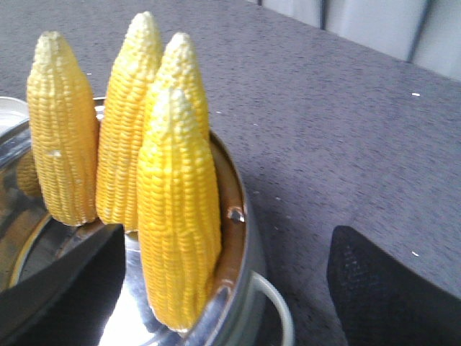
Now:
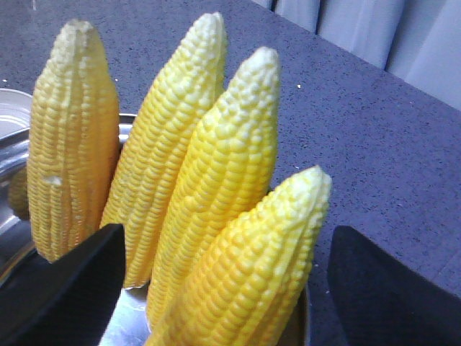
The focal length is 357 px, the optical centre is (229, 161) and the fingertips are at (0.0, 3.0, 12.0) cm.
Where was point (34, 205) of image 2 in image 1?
[43, 177]
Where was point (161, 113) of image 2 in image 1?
[122, 90]
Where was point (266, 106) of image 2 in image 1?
[189, 73]
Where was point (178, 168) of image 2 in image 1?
[142, 129]
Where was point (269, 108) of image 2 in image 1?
[191, 74]
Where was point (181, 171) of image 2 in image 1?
[144, 130]
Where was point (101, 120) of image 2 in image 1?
[80, 102]
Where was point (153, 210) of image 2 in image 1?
[132, 164]
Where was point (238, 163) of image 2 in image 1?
[177, 116]
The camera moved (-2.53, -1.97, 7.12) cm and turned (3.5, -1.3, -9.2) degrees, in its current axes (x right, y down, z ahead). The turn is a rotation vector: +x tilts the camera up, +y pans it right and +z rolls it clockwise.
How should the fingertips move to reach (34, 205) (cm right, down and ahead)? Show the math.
Match in image 1: (43, 177)
Lens distortion: small
Corrected for the turn = (43, 177) rotated by (-3.5, 1.3, 9.2) degrees = (51, 169)
Shift in y = 169 − 205 = -36 px
Pixels from centre = 169 − 161 = 8 px
Depth = (focal length × move down − pixels from centre × move ahead) ÷ shift = (357 × (-1.97) − 8 × 7.12) ÷ (-36) = (-703.29 − 56.96) ÷ (-36) = -760.25 ÷ (-36) = 21.1 cm
Right of the camera = (x − centre x) × depth ÷ focal length = (34 − 229) × 21.1 ÷ 357 = -11.5 cm
Down from the camera = (y − centre y) × depth ÷ focal length = (205 − 161) × 21.1 ÷ 357 = 2.6 cm
From the fingertips = (right, down, depth) − fingertips = (-11.5, 2.6, 21.1) − (0.0, 3.0, 12.0) = (-11.5, -0.4, 9.1) cm
Between the fingers? no
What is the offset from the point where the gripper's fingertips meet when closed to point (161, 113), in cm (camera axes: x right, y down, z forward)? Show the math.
Match in image 1: (122, 90)
Lens distortion: small
Corrected for the turn = (122, 90) rotated by (-3.5, 1.3, 9.2) degrees = (143, 98)
Shift in x = 143 − 161 = -18 px
Pixels from centre = 143 − 229 = -86 px
Depth = (focal length × move right − pixels from centre × move ahead) ÷ shift = (357 × (-2.53) − (-86) × 7.12) ÷ (-18) = (-903.21 − (-612.32)) ÷ (-18) = -290.89 ÷ (-18) = 16.2 cm
Right of the camera = (x − centre x) × depth ÷ focal length = (161 − 229) × 16.2 ÷ 357 = -3.1 cm
Down from the camera = (y − centre y) × depth ÷ focal length = (113 − 161) × 16.2 ÷ 357 = -2.2 cm
From the fingertips = (right, down, depth) − fingertips = (-3.1, -2.2, 16.2) − (0.0, 3.0, 12.0) = (-3.1, -5.2, 4.2) cm
Between the fingers? no
